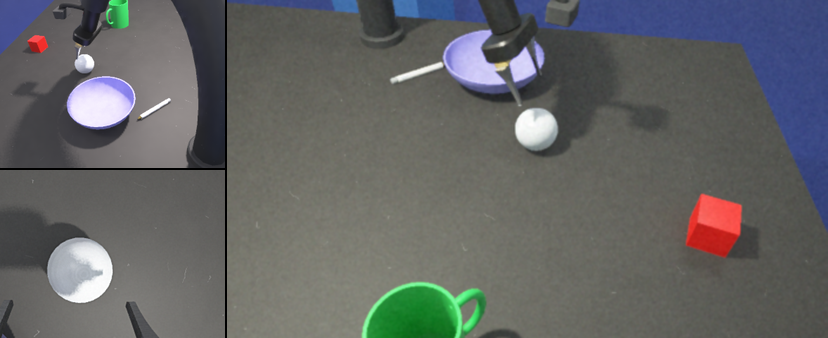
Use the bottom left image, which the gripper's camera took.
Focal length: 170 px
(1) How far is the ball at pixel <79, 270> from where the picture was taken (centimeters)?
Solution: I'd estimate 14.4 centimeters.
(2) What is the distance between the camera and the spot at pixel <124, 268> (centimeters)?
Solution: I'd estimate 22.6 centimeters.
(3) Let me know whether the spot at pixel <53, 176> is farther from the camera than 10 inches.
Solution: nope
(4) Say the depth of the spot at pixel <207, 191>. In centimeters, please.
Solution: I'd estimate 27.1 centimeters.
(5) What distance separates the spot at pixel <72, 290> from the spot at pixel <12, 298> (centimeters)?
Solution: Close to 9.9 centimeters.
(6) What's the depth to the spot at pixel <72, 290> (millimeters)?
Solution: It's roughly 147 millimeters from the lens.
